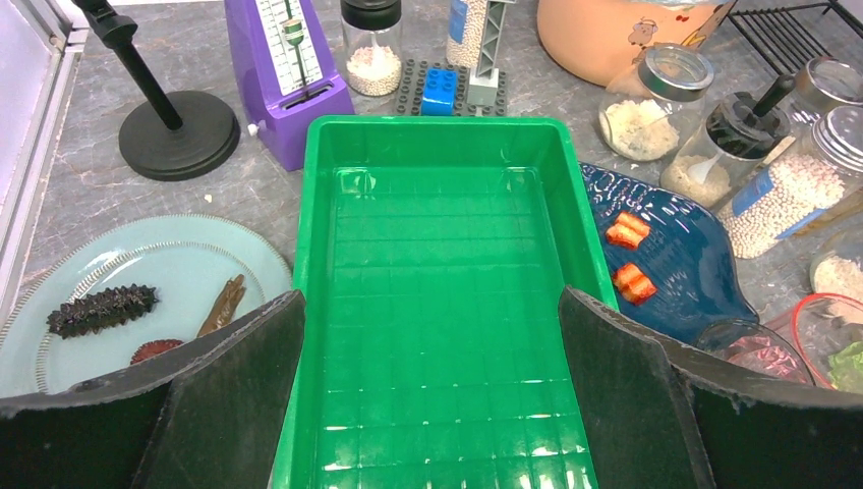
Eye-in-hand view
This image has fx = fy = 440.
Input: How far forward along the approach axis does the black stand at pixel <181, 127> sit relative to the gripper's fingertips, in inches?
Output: Looks like 11.7in.
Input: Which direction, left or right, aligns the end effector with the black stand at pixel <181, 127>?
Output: Left, I think.
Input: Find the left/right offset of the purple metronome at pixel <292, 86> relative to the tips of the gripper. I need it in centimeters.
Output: Something like 13.1cm left.
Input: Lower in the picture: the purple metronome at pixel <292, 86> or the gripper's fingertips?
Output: In the picture, the gripper's fingertips appear lower than the purple metronome at pixel <292, 86>.
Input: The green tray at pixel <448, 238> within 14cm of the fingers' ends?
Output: No.
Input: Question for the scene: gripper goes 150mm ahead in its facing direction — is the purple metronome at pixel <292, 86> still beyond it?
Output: Yes.
